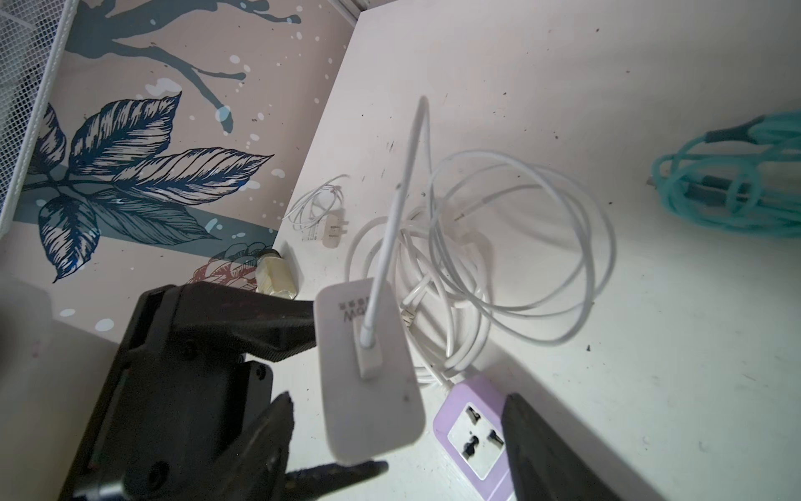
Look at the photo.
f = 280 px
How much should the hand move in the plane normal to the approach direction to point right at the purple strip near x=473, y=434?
5.3 cm right, then 11.5 cm down
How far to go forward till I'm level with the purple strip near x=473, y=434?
~6.3 cm
